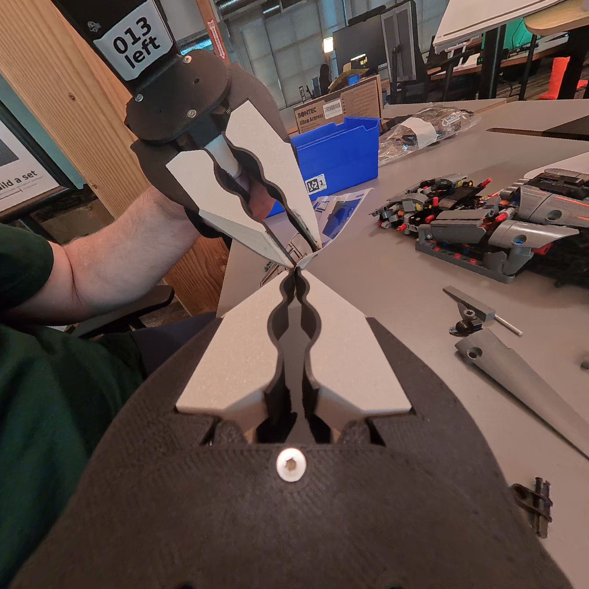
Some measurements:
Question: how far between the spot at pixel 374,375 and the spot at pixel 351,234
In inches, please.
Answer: 12.8

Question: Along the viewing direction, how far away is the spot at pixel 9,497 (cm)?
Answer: 16.0

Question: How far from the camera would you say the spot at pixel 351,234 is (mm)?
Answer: 370

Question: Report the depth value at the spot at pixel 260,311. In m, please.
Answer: 0.098

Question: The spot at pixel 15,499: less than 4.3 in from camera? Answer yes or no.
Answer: no

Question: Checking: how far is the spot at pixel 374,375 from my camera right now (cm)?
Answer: 7.3

